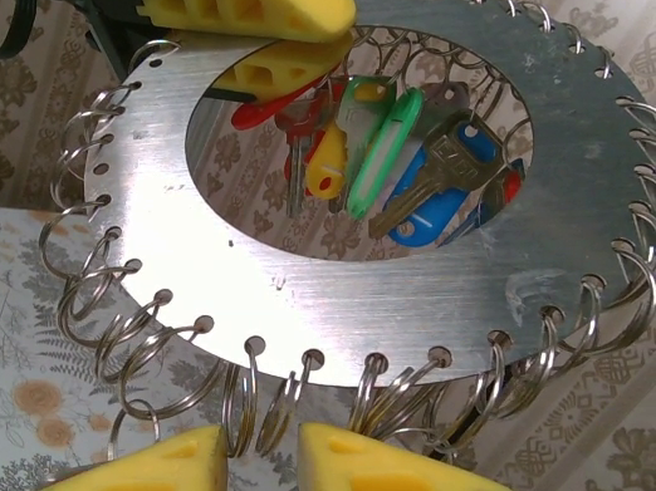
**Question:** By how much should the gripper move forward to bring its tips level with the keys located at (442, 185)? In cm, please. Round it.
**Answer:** Approx. 8 centimeters.

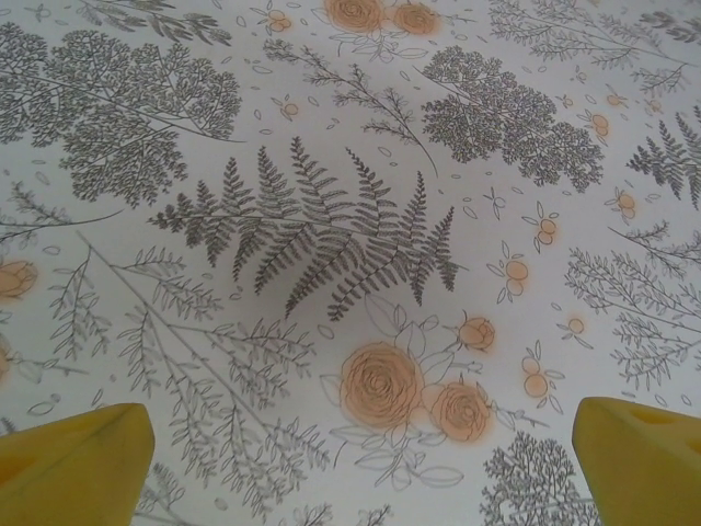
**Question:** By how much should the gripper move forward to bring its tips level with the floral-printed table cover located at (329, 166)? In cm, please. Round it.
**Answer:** Approx. 17 centimeters.

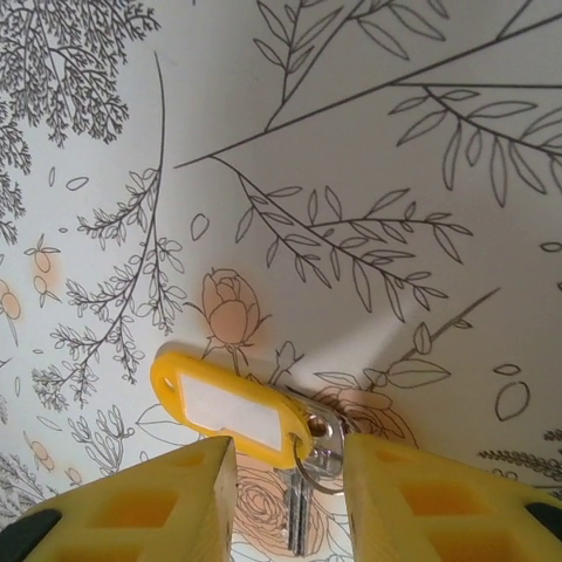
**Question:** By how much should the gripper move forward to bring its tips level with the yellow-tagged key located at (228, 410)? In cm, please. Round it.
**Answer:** Approx. 2 centimeters.

